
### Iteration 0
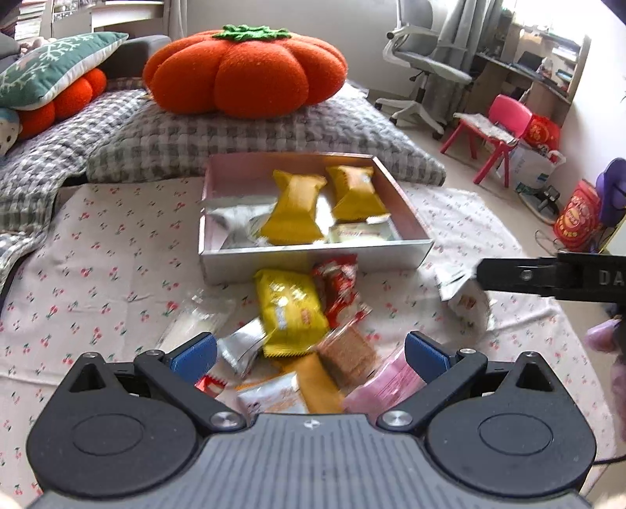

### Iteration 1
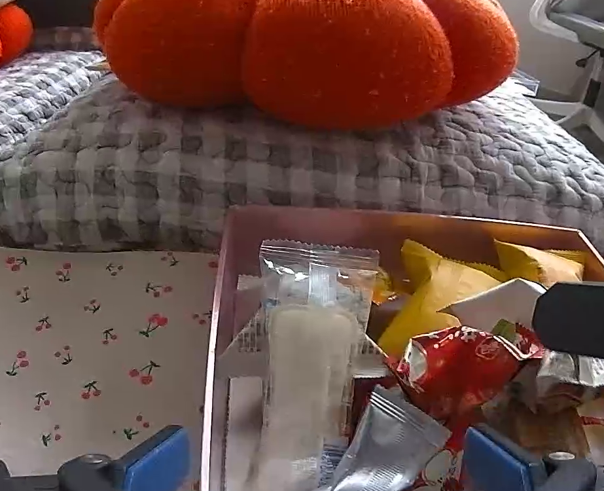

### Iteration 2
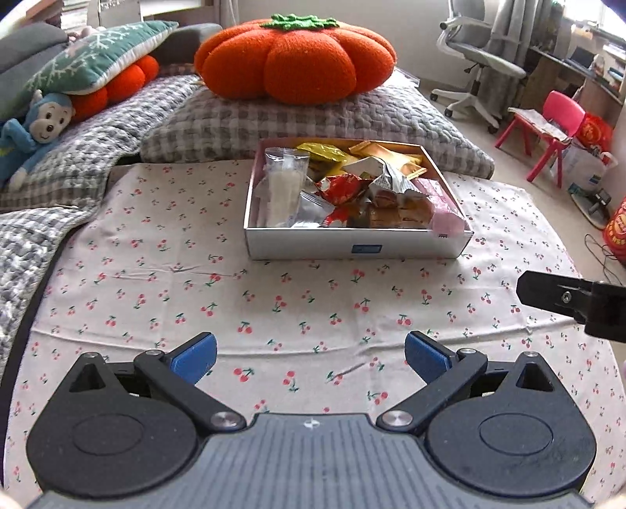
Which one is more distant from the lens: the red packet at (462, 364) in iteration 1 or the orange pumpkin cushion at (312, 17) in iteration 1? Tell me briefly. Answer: The orange pumpkin cushion is the more distant one.
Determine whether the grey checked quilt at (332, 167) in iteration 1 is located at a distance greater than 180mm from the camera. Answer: Yes
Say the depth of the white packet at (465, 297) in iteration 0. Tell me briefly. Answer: The depth is 285mm.
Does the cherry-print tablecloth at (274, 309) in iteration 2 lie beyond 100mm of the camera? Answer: Yes
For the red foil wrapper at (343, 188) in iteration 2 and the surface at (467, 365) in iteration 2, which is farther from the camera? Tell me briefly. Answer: The red foil wrapper at (343, 188) in iteration 2 is farther.
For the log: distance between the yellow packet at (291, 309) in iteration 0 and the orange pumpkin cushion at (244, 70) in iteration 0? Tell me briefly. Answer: roughly 327mm
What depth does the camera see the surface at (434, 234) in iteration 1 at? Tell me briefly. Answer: Roughly 314mm from the viewpoint.
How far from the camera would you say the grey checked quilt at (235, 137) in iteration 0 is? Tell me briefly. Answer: Roughly 402mm.
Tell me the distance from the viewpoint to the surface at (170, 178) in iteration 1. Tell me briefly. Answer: I'd say 319mm.
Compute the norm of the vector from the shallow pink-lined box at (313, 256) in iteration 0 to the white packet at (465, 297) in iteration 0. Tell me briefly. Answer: approx 173mm
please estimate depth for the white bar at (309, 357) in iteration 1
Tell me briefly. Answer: 195mm.
